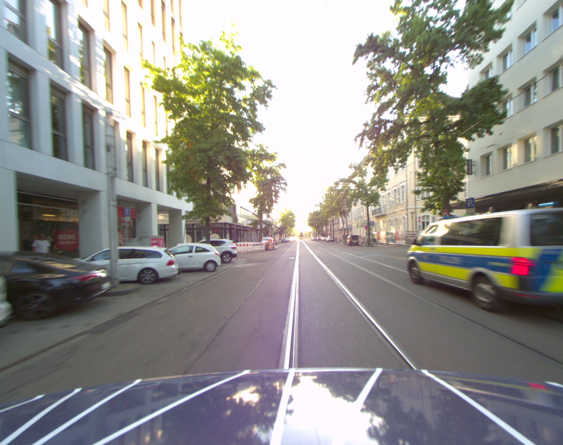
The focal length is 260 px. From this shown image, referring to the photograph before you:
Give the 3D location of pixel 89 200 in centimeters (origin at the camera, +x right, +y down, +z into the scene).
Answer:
(-847, -91, 1189)

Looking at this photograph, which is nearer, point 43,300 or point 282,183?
point 43,300

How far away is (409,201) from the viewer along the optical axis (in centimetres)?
3152

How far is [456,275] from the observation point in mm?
5511

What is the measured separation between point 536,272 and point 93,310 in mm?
9541

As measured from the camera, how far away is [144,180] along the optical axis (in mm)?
16026

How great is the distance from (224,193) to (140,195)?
4575 millimetres

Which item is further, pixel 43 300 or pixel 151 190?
pixel 151 190

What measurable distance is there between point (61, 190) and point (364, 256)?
18615mm

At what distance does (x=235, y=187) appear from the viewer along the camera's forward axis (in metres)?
15.3

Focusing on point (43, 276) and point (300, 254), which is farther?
point (300, 254)

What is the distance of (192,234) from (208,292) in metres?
33.1

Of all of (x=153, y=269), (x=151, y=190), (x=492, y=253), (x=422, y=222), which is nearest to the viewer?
(x=492, y=253)

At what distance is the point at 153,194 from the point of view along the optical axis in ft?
53.0

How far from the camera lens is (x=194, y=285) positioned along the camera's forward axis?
1034cm

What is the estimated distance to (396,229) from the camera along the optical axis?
119 ft

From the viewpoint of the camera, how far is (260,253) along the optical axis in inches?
1070

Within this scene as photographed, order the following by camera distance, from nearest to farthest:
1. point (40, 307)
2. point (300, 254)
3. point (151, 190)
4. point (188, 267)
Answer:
point (40, 307) → point (188, 267) → point (151, 190) → point (300, 254)

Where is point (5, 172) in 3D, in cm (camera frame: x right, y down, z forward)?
(-835, -149, 832)

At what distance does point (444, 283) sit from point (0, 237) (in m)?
12.5

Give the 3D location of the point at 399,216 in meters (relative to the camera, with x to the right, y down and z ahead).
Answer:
(16.34, -0.76, 34.68)

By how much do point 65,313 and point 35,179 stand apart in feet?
19.7

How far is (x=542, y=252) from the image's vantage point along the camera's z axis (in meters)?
3.66
